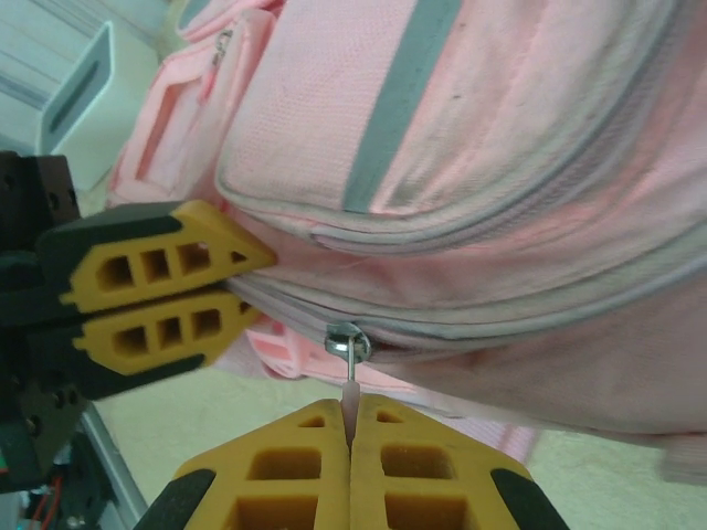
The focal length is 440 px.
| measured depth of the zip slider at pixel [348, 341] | 120 millimeters |
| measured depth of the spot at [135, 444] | 363 millimeters |
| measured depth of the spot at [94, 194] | 553 millimeters |
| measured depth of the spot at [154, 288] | 136 millimeters |
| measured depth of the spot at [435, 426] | 77 millimeters |
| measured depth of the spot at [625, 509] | 166 millimeters |
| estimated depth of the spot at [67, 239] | 124 millimeters |
